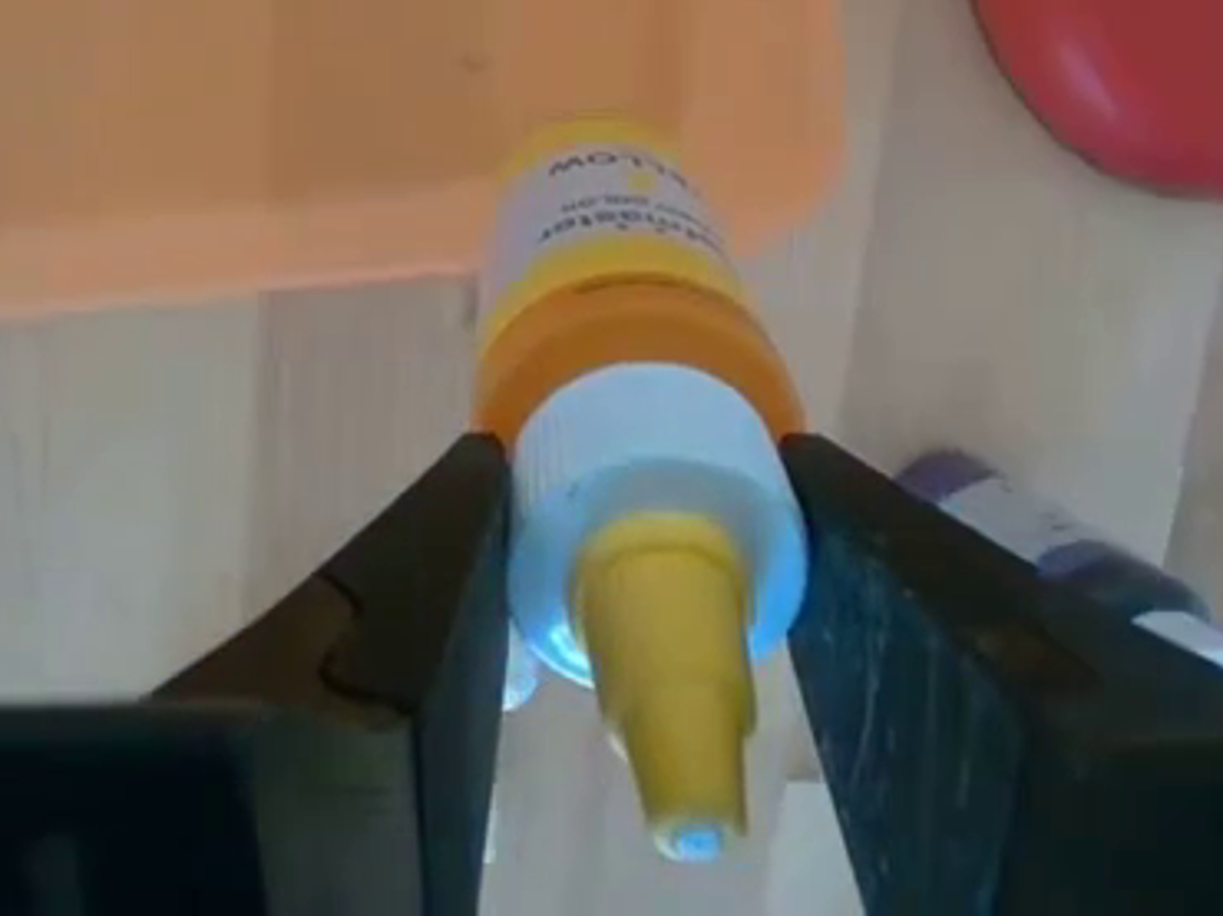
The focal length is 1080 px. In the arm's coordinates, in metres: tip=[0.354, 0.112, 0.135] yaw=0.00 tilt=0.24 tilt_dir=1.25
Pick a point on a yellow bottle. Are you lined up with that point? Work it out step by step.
Yellow bottle: pixel (616, 252)
Spot straight below the gripper: (626, 503)
Offset right in the picture ≈ 0.002 m
Offset up in the picture ≈ 0.025 m
Picture right, in the arm's axes = (cos(yaw), sin(yaw)) = (cos(0.00), sin(0.00)) = (1.000, 0.000)
Picture up, in the arm's axes = (-sin(yaw), cos(yaw)) = (0.000, 1.000)
Move = offset right · picture right + offset up · picture up = 0.002 · (1.000, 0.000) + 0.025 · (0.000, 1.000) = (0.002, 0.025) m
New position = tip + move = (0.354, 0.112) + (0.002, 0.025) = (0.356, 0.137) m
Distance to move = √(0.002² + 0.025²) = 0.025 m
Lined up (within 0.02 m)? 0.025 ≥ 0.02, so no
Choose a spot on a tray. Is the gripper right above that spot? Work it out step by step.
Tray: pixel (127, 24)
Spot straight below the gripper: (626, 503)
Offset right in the picture ≈ -0.086 m
Offset up in the picture ≈ 0.066 m
Picture right, in the arm's axes = (cos(yaw), sin(yaw)) = (cos(0.00), sin(0.00)) = (1.000, 0.000)
Picture up, in the arm's axes = (-sin(yaw), cos(yaw)) = (0.000, 1.000)
Move = offset right · picture right + offset up · picture up = -0.086 · (1.000, 0.000) + 0.066 · (0.000, 1.000) = (-0.086, 0.066) m
New position = tip + move = (0.354, 0.112) + (-0.086, 0.066) = (0.268, 0.178) m
Distance to move = √((-0.086)² + 0.066²) = 0.108 m
Lined up (within 0.02 m)? 0.108 ≥ 0.02, so no
